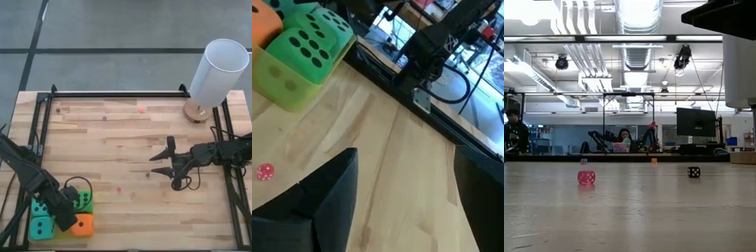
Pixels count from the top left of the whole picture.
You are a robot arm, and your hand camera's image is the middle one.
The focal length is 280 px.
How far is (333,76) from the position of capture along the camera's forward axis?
0.542m

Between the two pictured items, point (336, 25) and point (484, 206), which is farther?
point (336, 25)

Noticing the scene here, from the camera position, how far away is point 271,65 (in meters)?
0.357

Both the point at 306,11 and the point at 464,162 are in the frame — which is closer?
the point at 464,162

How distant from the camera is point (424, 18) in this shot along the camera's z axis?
5.001 ft

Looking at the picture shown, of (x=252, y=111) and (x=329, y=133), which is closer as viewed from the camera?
(x=252, y=111)

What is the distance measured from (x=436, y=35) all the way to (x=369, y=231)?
400mm

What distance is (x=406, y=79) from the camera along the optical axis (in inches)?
24.31

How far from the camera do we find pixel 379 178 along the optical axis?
1.390 ft

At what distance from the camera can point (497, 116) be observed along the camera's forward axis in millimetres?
4375

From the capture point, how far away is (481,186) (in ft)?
0.273

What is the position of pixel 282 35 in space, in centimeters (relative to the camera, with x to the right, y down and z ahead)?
(-12.3, -11.8, 35.8)

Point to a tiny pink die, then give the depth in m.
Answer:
[265,172], 0.303 m

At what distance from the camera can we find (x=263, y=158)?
32.4 cm

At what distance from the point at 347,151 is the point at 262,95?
0.329 metres

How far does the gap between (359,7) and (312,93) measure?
0.434 feet

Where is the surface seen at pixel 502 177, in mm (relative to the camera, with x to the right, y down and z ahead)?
(35, 14, 76)

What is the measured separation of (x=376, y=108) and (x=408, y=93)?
11.3 centimetres
